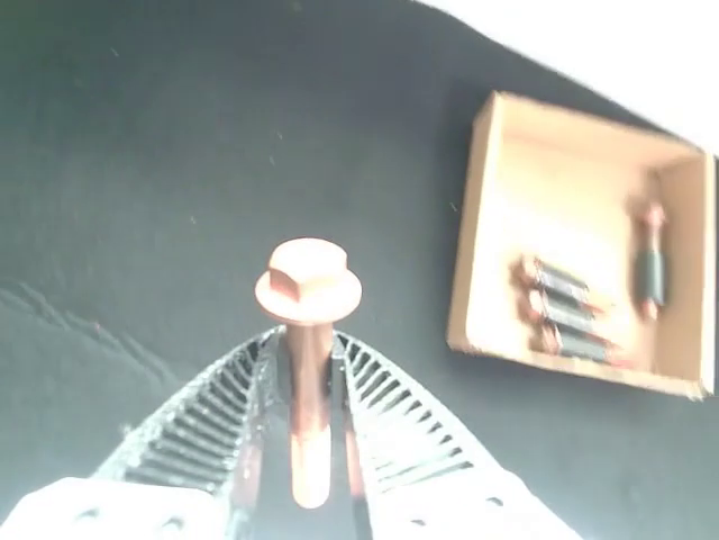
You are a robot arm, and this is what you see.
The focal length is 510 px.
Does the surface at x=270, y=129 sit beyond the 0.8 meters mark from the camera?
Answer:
nope
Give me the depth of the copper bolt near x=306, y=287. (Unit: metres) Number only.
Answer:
0.100
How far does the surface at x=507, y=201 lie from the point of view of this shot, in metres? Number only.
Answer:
0.330
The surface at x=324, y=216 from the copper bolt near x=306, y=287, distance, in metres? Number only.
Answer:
0.217
